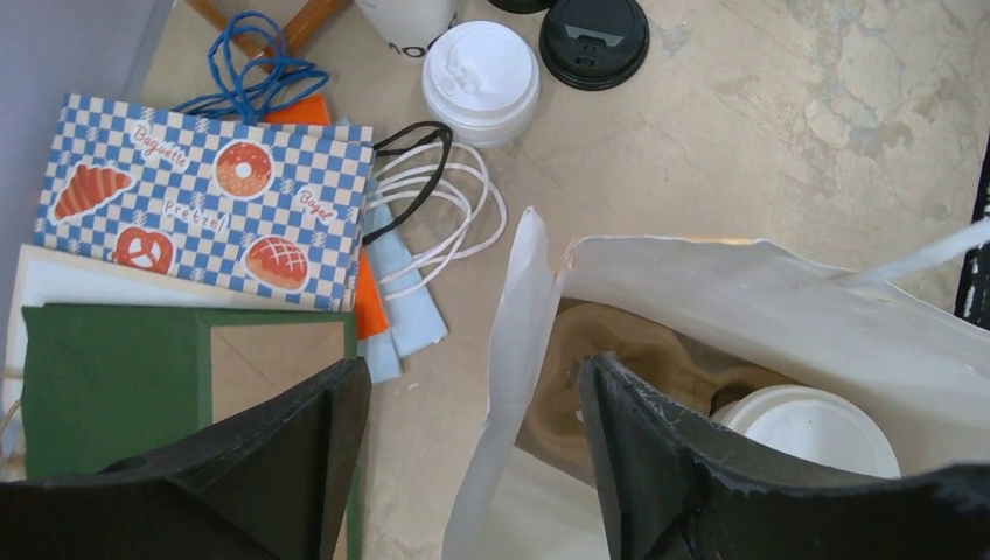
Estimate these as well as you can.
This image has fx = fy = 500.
- Measure the gap from the fingertips to the white lid seen at 799,419. Give it in inches. Just the number.
= 7.5
- how far left-right is the checkered doughnut-print bag seen at 197,198 relative to the hand
Give it in inches.
= 9.1 to the left
- How far in front of the end effector tip, along its axis, is the checkered doughnut-print bag seen at 197,198 (inches)? Just the number.
= 9.1
